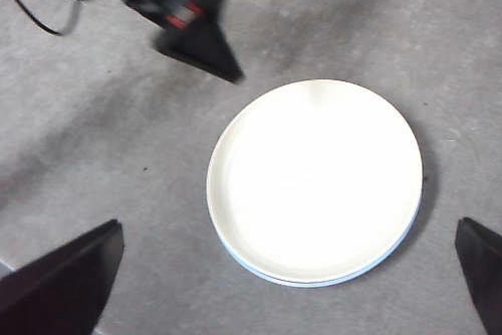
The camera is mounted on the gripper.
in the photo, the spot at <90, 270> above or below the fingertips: Below.
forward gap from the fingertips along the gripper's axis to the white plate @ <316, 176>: 29.5 cm.
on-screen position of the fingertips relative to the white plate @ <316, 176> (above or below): Below.
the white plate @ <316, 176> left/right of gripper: Right.
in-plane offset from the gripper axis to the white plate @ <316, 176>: Right: 2.7 cm / down: 13.9 cm.
